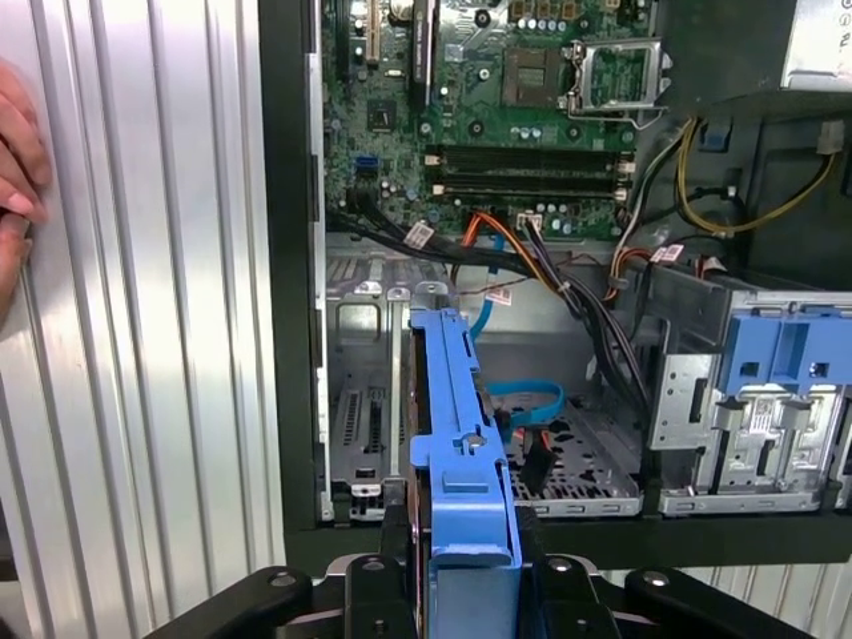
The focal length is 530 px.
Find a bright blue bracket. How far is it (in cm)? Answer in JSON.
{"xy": [474, 565], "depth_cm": 11.9}
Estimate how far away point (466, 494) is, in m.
0.127
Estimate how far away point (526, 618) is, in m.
0.116
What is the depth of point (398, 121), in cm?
39.3
